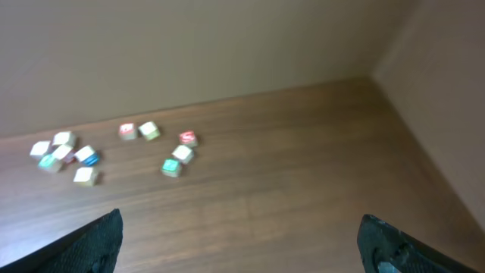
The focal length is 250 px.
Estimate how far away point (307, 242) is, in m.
0.51
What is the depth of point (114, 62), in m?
0.52
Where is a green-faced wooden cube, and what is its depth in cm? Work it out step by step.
Pixel: (170, 167)
Edge pixels: (163, 165), (180, 171)
Apparent span = √((180 − 163)² + (171 − 165)²) = 18 px
Real span ≈ 4.1 cm
Depth = focal length × real span / apparent span = 250 × 4.1 / 18 = 56.9 cm
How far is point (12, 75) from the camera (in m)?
0.49
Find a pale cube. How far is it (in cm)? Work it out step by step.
Pixel: (183, 154)
Edge pixels: (175, 148), (191, 159)
Apparent span = √((191 − 175)² + (159 − 148)²) = 19 px
Real span ≈ 4.5 cm
Depth = focal length × real span / apparent span = 250 × 4.5 / 19 = 59.2 cm
